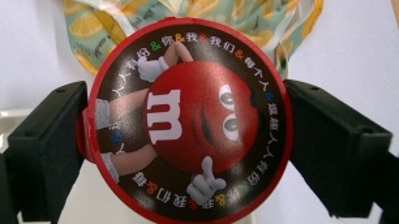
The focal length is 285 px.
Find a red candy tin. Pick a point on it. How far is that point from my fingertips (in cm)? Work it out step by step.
Where the fingertips would meet: pixel (182, 94), depth ≈ 11.2 cm
Red candy tin: pixel (191, 129), depth ≈ 8.3 cm
Ahead = object depth − fingertip depth = 8.3 − 11.2 = -2.9 cm
Right of the fingertips ≈ 0.0 cm
Down from the fingertips ≈ 0.9 cm
Distance = √(ahead² + right² + down²) = √((-2.9)² + 0.0² + 0.9²) = 3.0 cm
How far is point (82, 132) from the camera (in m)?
0.089
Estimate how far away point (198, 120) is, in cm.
8.3
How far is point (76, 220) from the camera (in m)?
0.220
